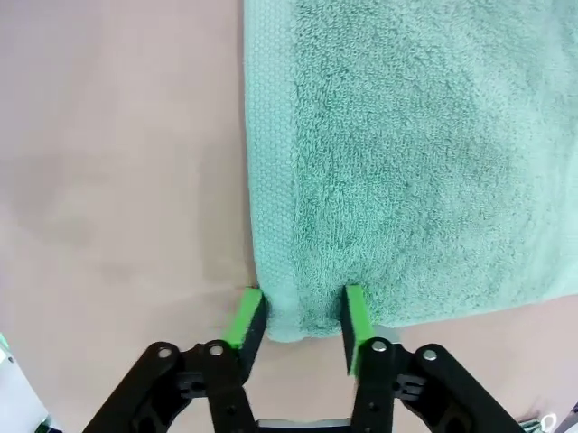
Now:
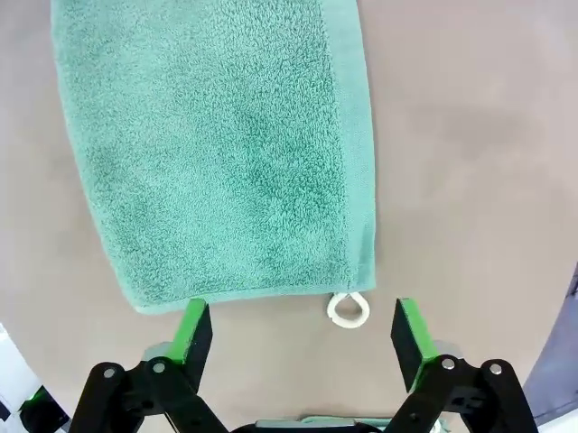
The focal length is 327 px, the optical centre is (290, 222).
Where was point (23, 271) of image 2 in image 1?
[110, 295]
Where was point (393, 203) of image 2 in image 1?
out of view
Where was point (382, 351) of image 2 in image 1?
[547, 355]
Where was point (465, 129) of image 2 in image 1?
out of view
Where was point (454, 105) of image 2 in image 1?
out of view
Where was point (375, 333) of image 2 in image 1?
[551, 338]
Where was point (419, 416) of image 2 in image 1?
on the gripper
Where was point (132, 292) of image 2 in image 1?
hidden
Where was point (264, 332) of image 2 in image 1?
[481, 352]
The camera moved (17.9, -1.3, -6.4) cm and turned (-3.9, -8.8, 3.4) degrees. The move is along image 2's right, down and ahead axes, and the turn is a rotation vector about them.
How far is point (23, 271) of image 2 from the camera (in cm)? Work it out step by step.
Match in image 1: (110, 295)
Lens distortion: too large to triangulate
Depth by eye ≈ 22.7 cm
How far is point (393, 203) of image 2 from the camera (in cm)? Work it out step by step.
Match in image 1: out of view, so can't triangulate
Depth by eye ≈ 18.3 cm
